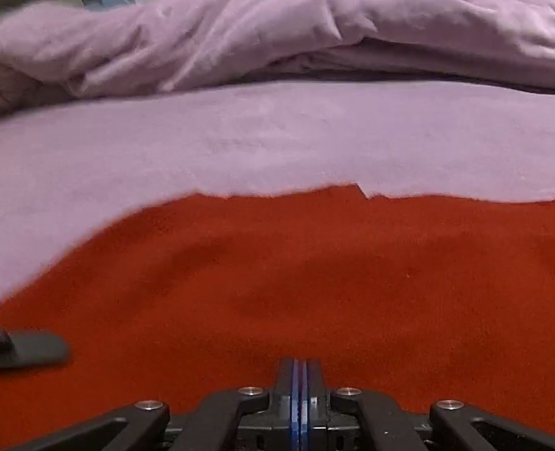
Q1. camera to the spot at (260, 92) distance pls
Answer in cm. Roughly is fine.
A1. roughly 67 centimetres

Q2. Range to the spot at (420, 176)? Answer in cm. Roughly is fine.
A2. roughly 35 centimetres

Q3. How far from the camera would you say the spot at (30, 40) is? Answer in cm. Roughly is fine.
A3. roughly 80 centimetres

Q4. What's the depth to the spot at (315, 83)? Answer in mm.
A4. roughly 693 millimetres

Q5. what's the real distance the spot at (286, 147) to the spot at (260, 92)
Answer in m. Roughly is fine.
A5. roughly 0.26 metres

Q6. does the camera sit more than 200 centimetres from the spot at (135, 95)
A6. no

